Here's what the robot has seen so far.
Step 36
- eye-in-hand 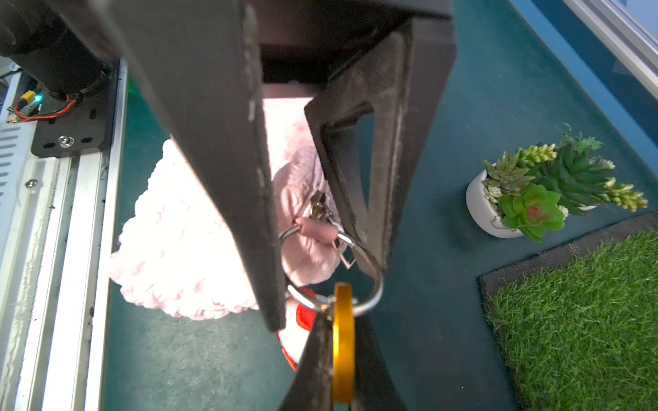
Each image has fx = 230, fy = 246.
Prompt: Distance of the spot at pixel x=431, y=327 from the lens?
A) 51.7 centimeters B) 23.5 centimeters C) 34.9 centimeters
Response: B)

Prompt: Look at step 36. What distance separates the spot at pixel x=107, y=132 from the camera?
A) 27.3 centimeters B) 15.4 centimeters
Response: A)

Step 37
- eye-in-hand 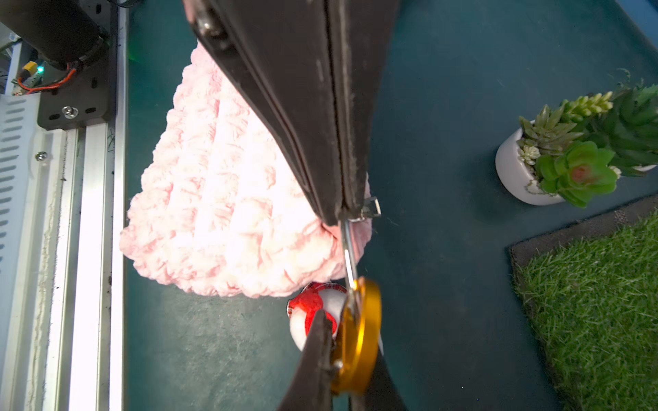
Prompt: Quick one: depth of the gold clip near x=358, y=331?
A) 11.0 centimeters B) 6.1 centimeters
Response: B)

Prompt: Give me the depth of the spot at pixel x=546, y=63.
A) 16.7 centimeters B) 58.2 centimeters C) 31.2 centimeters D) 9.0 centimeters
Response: C)

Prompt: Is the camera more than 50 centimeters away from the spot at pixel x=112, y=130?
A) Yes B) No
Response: B)

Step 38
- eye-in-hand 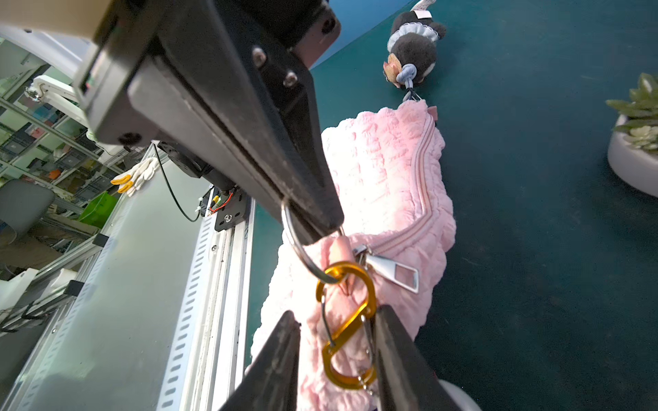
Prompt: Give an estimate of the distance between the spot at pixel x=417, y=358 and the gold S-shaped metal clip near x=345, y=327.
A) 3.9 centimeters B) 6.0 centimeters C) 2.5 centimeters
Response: A)

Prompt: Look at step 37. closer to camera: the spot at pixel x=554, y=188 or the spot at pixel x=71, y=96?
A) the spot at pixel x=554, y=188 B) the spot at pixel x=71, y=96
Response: A)

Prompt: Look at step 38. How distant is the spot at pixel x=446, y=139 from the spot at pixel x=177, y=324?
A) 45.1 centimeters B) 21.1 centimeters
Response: A)

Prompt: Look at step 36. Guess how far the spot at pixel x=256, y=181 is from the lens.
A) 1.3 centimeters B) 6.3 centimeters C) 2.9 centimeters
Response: B)

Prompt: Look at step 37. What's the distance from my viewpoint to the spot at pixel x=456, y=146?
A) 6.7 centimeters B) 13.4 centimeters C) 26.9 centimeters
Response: C)

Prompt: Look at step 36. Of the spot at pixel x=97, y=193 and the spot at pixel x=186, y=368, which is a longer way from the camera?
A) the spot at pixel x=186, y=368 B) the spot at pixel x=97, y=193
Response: B)

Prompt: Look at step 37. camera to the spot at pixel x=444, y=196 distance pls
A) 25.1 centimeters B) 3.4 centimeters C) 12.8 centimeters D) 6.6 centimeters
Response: A)

